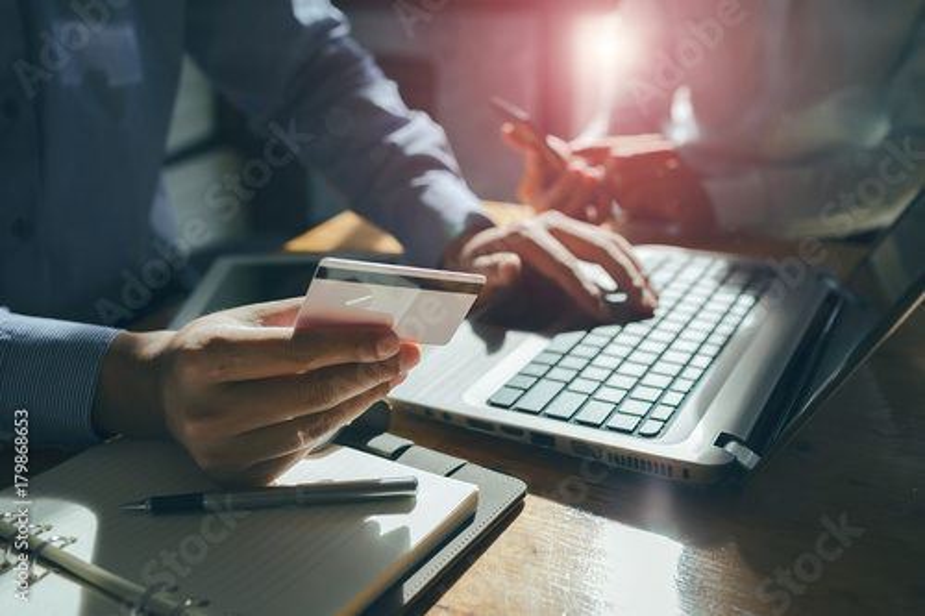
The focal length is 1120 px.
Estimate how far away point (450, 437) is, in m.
0.669
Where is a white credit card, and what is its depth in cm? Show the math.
Pixel: (389, 298)
Opposite edges: (306, 295), (472, 302)
Apparent size = √((472 − 306)² + (302 − 295)²) = 166 px
Real size ≈ 8.0 cm
Depth = focal length × real size / apparent size = 1120 × 8.0 / 166 = 54.0 cm
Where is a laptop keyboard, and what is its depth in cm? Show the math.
Pixel: (641, 350)
Opposite edges: (511, 409), (766, 276)
Apparent size = √((766 − 511)² + (409 − 276)²) = 288 px
Real size ≈ 18.7 cm
Depth = focal length × real size / apparent size = 1120 × 18.7 / 288 = 72.7 cm
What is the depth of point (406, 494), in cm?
57.1
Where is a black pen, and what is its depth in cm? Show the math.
Pixel: (278, 496)
Opposite edges: (123, 507), (415, 485)
Apparent size = √((415 − 123)² + (507 − 485)²) = 293 px
Real size ≈ 14.9 cm
Depth = focal length × real size / apparent size = 1120 × 14.9 / 293 = 57.0 cm
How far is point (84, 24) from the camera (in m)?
0.937
